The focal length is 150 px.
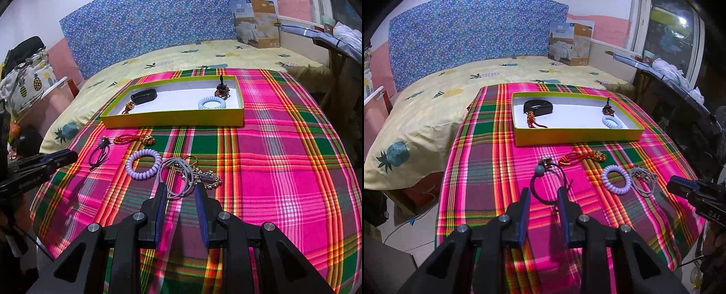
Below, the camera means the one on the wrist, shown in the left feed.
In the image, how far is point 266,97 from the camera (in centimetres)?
27.5

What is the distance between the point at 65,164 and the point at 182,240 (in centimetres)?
18.7

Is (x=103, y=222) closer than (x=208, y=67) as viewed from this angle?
Yes

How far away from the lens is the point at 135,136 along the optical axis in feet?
0.811

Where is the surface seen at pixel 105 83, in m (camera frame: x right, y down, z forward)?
(-0.519, -0.438, 0.870)

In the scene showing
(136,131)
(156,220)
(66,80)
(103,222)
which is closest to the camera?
(156,220)

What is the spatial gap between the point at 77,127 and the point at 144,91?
0.450m

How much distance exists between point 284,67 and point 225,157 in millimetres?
808

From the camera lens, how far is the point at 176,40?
1217mm

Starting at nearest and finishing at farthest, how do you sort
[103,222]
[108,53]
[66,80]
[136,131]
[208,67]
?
1. [103,222]
2. [136,131]
3. [208,67]
4. [66,80]
5. [108,53]

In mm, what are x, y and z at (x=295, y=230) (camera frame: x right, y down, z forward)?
(119, 86, 102)

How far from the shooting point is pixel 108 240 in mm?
61

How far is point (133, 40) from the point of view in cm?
113.2

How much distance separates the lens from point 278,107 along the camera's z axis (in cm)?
24.4

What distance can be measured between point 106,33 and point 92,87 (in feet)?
2.118

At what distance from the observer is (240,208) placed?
0.454ft

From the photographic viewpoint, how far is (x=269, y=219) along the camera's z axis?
12.0 cm

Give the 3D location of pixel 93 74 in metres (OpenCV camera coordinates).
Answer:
(-0.927, -0.770, 1.251)

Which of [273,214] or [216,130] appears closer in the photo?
[273,214]

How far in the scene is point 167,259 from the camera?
11.3 centimetres

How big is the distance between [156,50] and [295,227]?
1599 mm

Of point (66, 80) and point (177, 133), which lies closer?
point (177, 133)

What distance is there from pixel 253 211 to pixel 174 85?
12.78 inches
